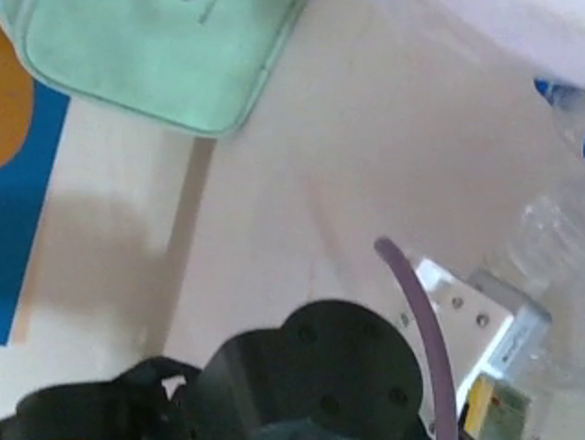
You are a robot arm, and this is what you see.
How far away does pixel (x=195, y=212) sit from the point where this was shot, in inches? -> 31.1 inches
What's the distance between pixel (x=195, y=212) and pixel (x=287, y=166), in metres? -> 0.153 metres
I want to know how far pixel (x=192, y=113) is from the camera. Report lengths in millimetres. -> 703 millimetres
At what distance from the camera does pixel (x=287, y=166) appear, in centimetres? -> 67.8 centimetres
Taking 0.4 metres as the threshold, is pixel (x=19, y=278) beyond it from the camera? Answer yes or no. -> yes
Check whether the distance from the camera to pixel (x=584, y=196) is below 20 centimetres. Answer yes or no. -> no
